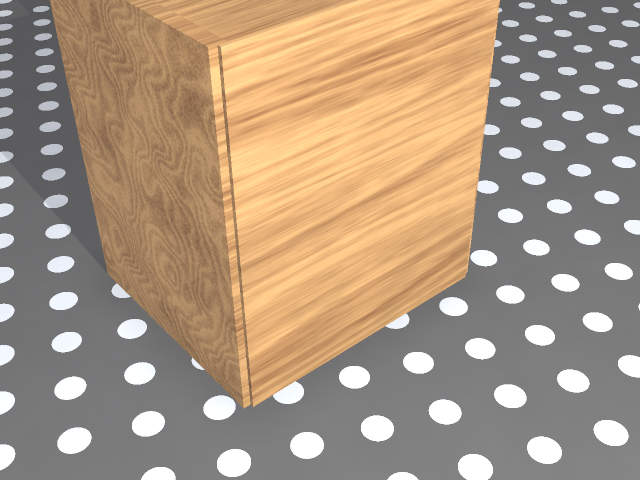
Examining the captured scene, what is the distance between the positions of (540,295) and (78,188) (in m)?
0.491

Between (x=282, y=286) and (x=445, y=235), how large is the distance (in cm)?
17.9

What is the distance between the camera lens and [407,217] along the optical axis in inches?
26.50

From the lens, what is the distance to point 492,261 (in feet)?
2.612

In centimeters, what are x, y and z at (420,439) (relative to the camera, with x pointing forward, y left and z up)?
(62.8, -7.5, -14.9)

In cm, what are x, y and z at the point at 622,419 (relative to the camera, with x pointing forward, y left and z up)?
(64.1, -23.0, -13.6)

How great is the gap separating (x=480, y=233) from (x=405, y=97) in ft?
0.875

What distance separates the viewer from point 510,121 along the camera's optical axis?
100.9cm

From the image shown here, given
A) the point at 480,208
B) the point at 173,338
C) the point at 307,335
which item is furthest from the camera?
the point at 480,208

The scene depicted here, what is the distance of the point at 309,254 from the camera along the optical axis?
61.4cm

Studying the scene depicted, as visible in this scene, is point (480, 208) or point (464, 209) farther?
point (480, 208)

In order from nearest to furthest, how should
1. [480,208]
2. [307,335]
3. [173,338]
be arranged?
[307,335] < [173,338] < [480,208]

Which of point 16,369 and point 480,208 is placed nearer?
point 16,369

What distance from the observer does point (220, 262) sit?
579mm

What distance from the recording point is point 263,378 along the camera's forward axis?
64.7 centimetres

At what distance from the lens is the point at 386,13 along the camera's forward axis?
0.550 metres

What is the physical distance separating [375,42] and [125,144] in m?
0.203

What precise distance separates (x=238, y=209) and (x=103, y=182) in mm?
200

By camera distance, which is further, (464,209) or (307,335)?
(464,209)

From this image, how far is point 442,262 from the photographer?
740 mm

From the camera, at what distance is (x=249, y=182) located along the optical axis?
1.771 feet

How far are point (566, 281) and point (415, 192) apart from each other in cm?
19.9

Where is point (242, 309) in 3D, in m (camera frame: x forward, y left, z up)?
(0.597, 0.055, -0.049)
